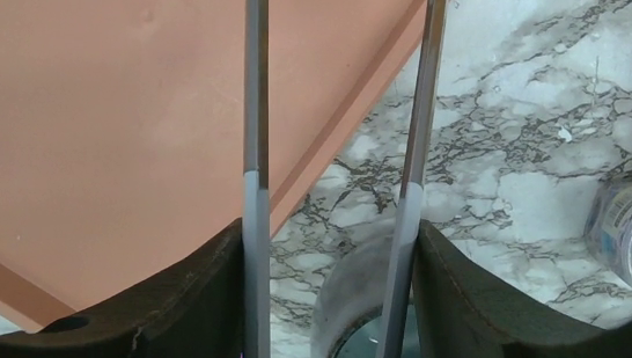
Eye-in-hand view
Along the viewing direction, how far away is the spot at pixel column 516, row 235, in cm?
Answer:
27.9 cm.
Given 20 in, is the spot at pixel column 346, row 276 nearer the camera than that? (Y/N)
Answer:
Y.
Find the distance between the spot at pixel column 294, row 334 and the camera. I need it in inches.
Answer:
11.9 in.
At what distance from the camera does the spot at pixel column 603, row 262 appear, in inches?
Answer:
10.4 in.
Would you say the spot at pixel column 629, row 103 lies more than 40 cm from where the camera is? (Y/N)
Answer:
N.
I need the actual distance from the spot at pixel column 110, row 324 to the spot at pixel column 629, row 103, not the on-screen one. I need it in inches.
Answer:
10.9 in.
